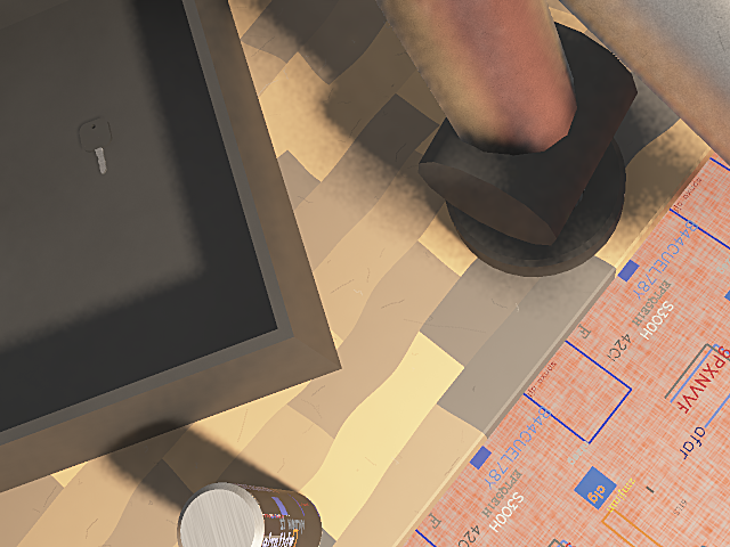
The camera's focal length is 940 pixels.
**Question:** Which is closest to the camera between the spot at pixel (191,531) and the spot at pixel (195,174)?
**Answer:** the spot at pixel (191,531)

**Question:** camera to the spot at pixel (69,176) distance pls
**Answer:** around 773 mm

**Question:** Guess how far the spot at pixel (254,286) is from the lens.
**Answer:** around 712 mm

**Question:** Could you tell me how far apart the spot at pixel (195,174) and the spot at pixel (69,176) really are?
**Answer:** around 111 mm

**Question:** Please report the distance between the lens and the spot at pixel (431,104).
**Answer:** around 722 mm

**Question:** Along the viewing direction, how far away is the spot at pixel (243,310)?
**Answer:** around 709 mm

